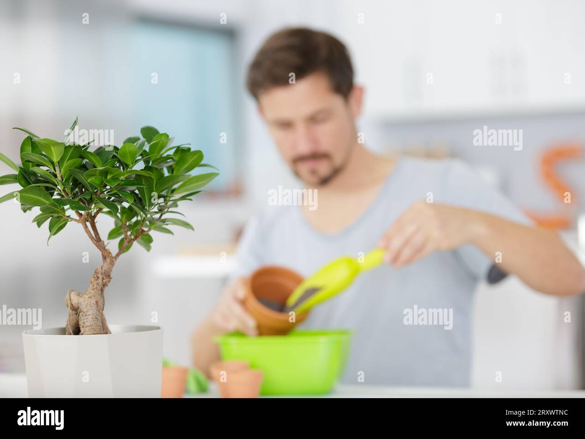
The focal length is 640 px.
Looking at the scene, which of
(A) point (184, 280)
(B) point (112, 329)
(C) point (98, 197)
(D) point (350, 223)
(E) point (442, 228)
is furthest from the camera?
(A) point (184, 280)

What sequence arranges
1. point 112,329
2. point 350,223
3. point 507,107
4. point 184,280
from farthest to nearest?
1. point 507,107
2. point 184,280
3. point 350,223
4. point 112,329

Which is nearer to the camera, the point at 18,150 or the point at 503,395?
the point at 503,395

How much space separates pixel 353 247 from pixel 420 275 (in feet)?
0.54

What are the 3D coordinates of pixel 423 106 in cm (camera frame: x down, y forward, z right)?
(-65, 366, 75)

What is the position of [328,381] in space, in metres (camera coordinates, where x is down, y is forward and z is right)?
(0.23, 0.91, 0.05)

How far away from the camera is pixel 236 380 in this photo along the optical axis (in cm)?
81

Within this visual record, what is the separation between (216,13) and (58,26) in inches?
42.5

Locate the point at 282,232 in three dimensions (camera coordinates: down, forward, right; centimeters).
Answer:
(3, 161, -2)

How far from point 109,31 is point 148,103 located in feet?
1.67

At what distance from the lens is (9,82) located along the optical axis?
3.00 metres

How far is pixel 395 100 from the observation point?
12.2ft

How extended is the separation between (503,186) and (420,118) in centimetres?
62

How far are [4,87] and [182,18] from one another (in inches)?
48.2

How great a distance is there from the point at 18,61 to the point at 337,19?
73.2 inches

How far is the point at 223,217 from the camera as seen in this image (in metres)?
3.70

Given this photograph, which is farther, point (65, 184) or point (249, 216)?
point (249, 216)

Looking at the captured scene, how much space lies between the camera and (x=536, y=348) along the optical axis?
144 cm

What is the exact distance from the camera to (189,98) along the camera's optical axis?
396 cm

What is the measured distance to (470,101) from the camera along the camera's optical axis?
3.53 m

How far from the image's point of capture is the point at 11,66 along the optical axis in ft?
9.93

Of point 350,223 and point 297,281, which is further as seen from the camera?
point 350,223

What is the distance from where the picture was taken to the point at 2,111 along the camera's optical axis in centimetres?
299
